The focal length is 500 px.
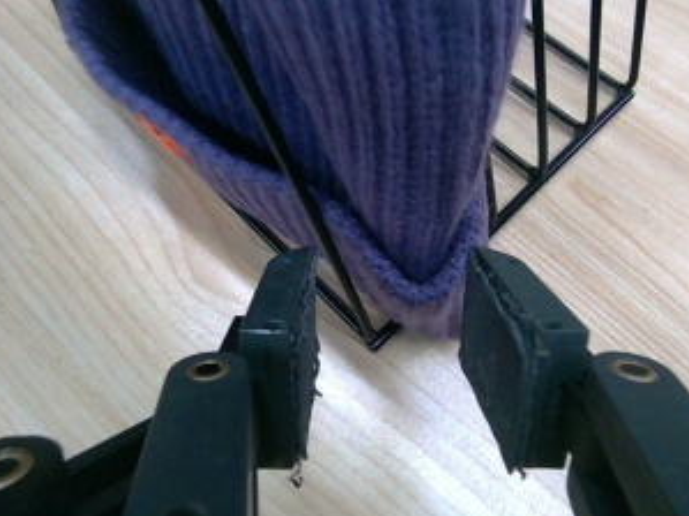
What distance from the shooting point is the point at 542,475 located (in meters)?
0.156

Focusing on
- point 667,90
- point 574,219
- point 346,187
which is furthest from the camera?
point 667,90

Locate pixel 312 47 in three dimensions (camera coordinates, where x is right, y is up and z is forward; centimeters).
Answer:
(-0.6, 3.7, 8.7)

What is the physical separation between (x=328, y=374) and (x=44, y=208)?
0.413 ft

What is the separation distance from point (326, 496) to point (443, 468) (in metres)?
0.038

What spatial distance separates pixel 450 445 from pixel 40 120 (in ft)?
0.670

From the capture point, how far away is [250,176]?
133 millimetres

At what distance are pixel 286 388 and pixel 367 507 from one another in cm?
10.4

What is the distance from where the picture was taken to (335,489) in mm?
154

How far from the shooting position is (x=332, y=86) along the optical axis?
0.300 ft

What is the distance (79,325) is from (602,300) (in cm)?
18.5

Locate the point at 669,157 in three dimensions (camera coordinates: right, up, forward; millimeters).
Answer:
(133, 41, 202)

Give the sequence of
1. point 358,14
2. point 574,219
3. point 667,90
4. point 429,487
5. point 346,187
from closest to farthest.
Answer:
point 358,14 < point 346,187 < point 429,487 < point 574,219 < point 667,90

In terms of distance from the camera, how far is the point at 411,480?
6.12 inches

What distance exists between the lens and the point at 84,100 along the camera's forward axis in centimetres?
21.2

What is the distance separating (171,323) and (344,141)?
0.346 feet

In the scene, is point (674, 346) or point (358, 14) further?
point (674, 346)

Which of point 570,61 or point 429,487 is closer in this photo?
point 429,487

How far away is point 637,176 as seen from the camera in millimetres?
199

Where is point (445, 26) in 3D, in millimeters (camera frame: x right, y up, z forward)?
(16, 36, 77)

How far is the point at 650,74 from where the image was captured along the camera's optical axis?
0.718 feet

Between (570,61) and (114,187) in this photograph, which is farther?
(570,61)

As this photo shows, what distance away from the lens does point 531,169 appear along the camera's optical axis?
19.7 centimetres
